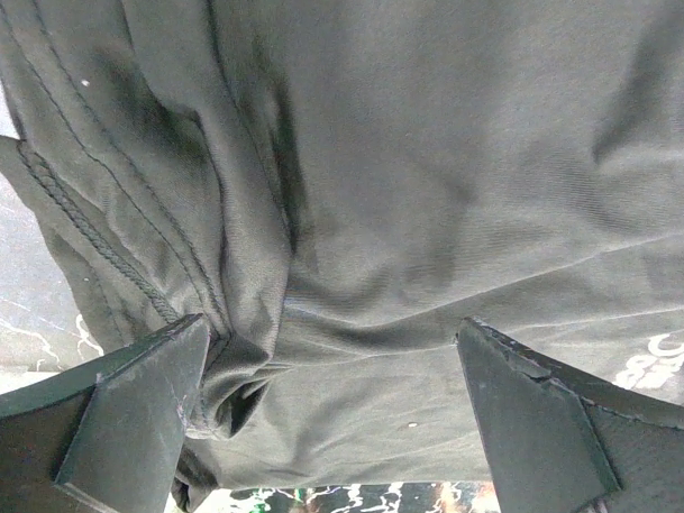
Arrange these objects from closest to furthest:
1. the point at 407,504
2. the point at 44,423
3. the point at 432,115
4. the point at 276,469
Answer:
1. the point at 44,423
2. the point at 432,115
3. the point at 276,469
4. the point at 407,504

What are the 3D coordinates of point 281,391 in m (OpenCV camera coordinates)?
(-0.033, 0.074, 0.238)

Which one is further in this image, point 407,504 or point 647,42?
point 407,504

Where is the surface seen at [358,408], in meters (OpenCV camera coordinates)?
(0.010, 0.089, 0.255)

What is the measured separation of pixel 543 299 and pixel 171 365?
0.517ft

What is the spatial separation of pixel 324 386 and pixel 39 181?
0.17m

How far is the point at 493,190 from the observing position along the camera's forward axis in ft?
0.50

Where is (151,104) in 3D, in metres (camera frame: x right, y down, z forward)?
(-0.047, -0.038, 0.108)

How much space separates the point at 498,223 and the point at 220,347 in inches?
4.71

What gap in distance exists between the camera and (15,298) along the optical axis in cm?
17.9

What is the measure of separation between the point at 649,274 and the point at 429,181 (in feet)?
0.37

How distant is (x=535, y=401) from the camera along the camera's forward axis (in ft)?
0.31

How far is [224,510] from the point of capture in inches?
14.42

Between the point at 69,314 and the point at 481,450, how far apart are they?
0.884ft

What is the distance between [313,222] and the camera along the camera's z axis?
160 mm

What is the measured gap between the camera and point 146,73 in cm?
10.1

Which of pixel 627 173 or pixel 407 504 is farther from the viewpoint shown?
pixel 407 504

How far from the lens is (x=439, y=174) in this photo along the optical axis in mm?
148

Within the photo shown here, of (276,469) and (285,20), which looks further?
(276,469)

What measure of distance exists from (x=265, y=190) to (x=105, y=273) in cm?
7.4

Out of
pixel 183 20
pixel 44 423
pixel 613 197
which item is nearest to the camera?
pixel 44 423

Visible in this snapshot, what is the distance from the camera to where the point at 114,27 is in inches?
3.85

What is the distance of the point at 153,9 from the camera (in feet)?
0.33
